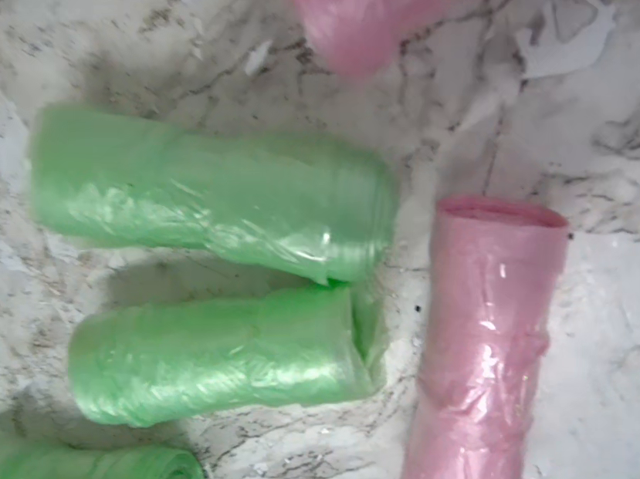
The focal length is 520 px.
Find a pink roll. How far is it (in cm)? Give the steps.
Pixel: (482, 369)
Edges: (420, 360), (537, 380)
Apparent size = √((537 - 420)² + (380 - 360)²) = 119 px
True size ≈ 3.4 cm
Distance from the camera = focal length × true size / apparent size = 520 × 3.4 / 119 = 14.9 cm
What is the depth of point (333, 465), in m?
0.208
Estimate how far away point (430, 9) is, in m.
0.125
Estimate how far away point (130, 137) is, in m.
0.150
